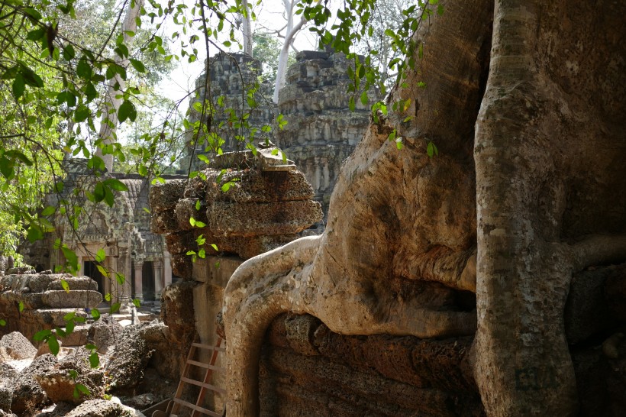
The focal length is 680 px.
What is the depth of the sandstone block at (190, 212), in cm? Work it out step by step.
Endpoints: (188, 197), (188, 230)
Actual size ≈ 26.9 cm
Apparent size = 230 - 197 = 33 px
Distance from the camera = focal length × actual size / apparent size = 680 × 26.9 / 33 = 554.3 cm
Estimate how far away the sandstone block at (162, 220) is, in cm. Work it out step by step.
Endpoints: (150, 222), (176, 221)
Actual size ≈ 22.8 cm
Apparent size = √((176 - 150)² + (222 - 221)²) = 26 px
Distance from the camera = focal length × actual size / apparent size = 680 × 22.8 / 26 = 596.3 cm
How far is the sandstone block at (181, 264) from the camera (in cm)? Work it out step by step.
Endpoints: (182, 253), (182, 278)
Actual size ≈ 22.4 cm
Apparent size = 278 - 253 = 25 px
Distance from the camera = focal length × actual size / apparent size = 680 × 22.4 / 25 = 609.3 cm
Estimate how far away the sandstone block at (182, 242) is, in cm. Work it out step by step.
Endpoints: (165, 242), (195, 242)
Actual size ≈ 26.2 cm
Apparent size = 195 - 165 = 30 px
Distance from the camera = focal length × actual size / apparent size = 680 × 26.2 / 30 = 593.9 cm
